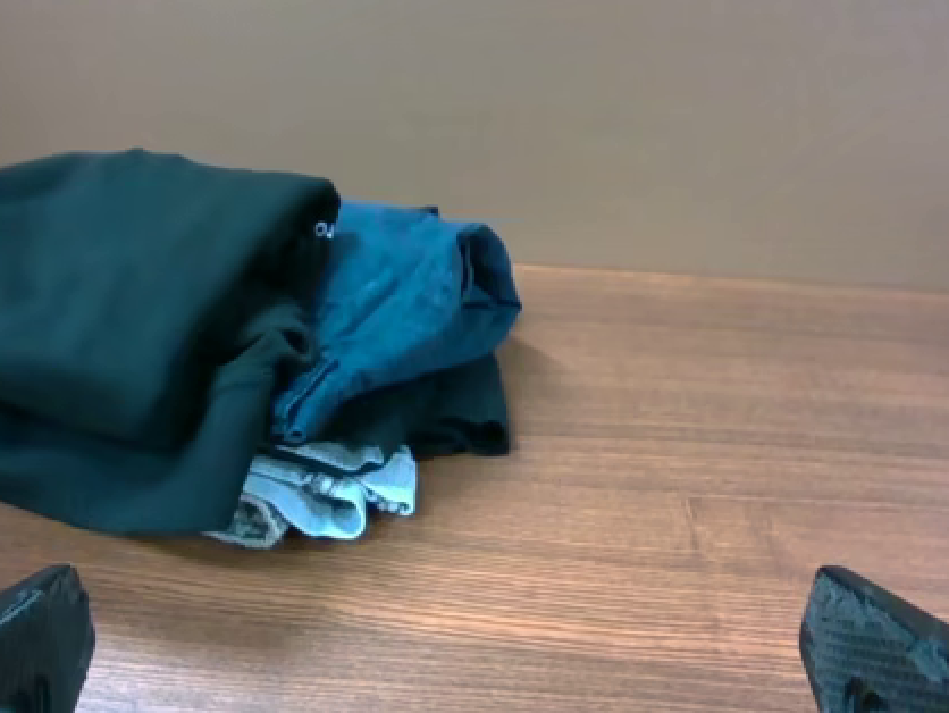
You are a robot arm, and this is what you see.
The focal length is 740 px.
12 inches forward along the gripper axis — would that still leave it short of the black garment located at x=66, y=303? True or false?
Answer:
false
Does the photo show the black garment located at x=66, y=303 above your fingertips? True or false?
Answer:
true
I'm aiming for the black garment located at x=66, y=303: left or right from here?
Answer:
left
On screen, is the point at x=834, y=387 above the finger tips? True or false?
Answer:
true
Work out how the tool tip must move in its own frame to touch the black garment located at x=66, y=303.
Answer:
left by 6.3 inches, down by 1.9 inches, forward by 8.3 inches
